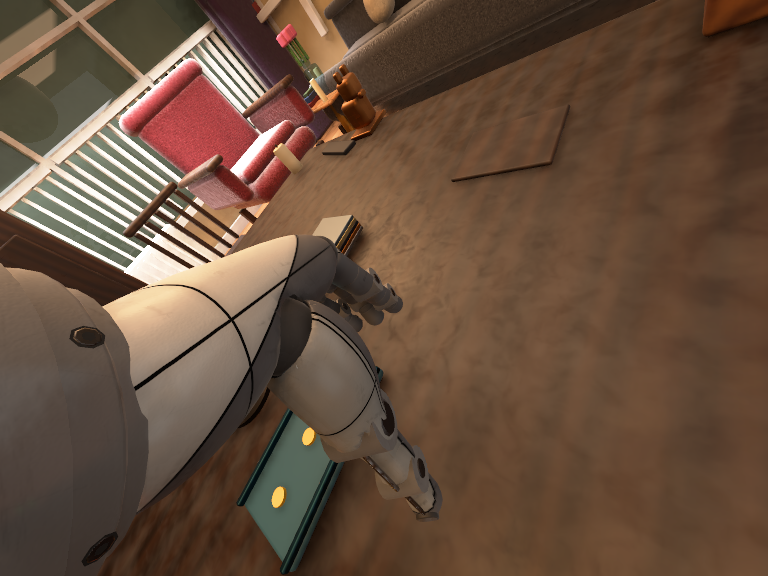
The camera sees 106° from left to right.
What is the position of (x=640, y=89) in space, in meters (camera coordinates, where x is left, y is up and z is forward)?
(-0.349, 0.270, 0.394)

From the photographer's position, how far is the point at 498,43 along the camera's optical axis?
2.00 metres

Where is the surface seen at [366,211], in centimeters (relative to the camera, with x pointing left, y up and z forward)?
(3.8, 16.7, 63.2)

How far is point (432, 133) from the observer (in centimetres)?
65.9

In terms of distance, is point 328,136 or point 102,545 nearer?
point 102,545

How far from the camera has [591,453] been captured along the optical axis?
225 mm

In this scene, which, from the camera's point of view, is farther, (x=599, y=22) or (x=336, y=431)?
(x=599, y=22)

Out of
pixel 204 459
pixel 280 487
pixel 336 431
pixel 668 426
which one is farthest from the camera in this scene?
pixel 280 487

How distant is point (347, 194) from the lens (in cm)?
73.5

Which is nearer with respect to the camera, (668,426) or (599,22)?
(668,426)

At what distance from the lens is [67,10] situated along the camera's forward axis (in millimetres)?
2570

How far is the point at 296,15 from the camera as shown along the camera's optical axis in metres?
3.33

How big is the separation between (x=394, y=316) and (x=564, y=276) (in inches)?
8.46

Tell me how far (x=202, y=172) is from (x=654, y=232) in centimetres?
269.5

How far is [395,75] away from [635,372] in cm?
287.5

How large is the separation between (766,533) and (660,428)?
2.44 inches

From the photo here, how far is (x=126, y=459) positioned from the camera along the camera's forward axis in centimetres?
4.3

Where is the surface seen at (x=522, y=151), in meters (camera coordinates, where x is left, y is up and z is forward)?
(-0.213, 0.210, 0.446)

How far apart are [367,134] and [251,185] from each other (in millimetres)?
2074

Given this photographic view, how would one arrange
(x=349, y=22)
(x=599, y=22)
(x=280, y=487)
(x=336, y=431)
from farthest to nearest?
1. (x=349, y=22)
2. (x=599, y=22)
3. (x=280, y=487)
4. (x=336, y=431)

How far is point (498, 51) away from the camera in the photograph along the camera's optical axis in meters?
2.56

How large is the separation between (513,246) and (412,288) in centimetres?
14.6

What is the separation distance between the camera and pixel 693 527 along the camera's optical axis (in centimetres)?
18.1
